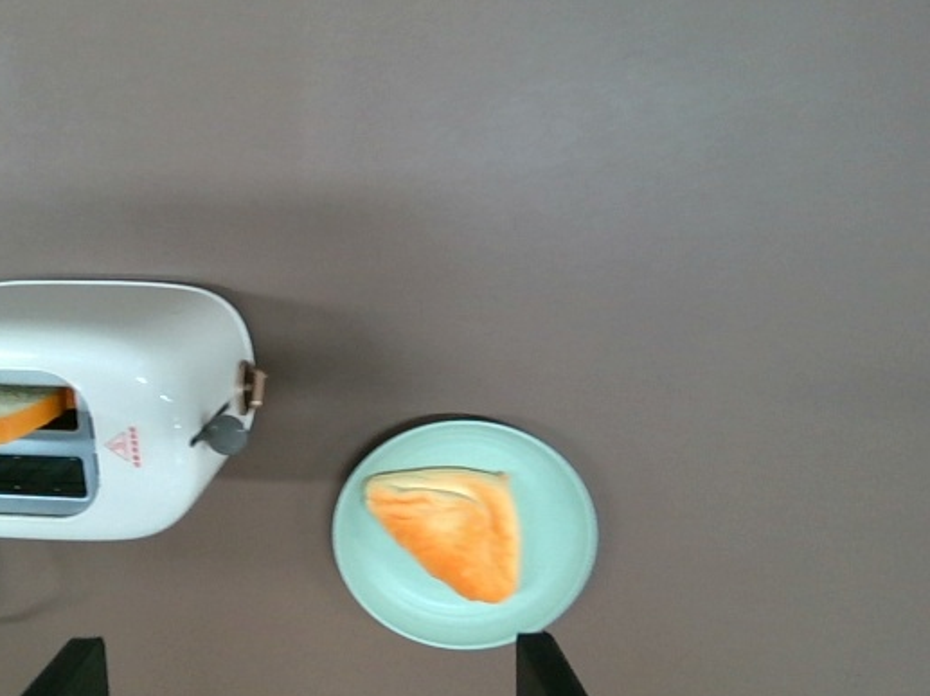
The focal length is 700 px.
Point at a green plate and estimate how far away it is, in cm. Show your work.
Position in the image: (387, 581)
Edge pixels: (333, 534), (596, 534)
Span in the image = 596 - 333 = 263 px
Real span ~ 20.3 cm
Depth = focal length * real span / span in the image = 700 * 20.3 / 263 = 54.0 cm
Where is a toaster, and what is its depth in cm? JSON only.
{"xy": [152, 360], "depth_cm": 37.2}
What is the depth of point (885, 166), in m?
0.45
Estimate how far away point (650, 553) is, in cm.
54.8
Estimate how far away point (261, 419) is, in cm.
54.3
